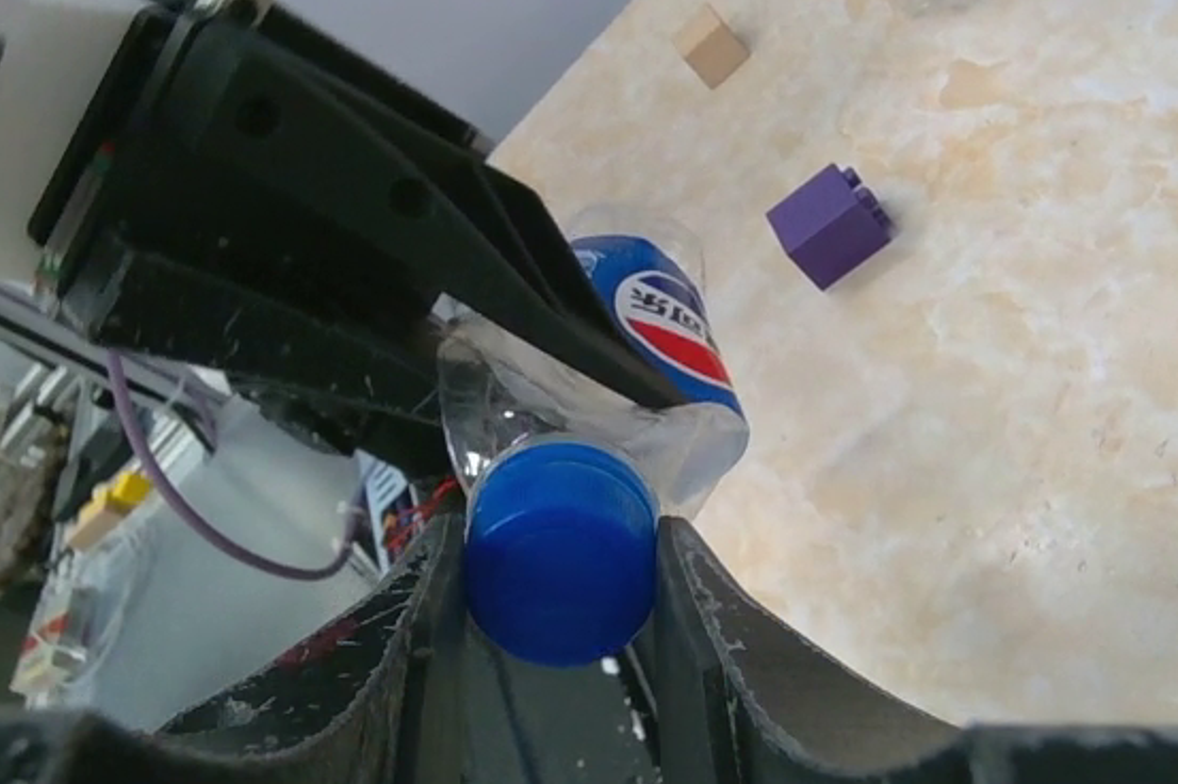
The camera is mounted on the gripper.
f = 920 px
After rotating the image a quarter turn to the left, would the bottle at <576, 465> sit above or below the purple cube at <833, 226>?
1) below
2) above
1)
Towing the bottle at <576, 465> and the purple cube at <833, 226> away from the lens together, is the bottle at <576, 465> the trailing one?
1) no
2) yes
2)
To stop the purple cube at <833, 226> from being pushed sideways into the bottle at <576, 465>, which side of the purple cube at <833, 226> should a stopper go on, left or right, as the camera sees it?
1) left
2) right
1)
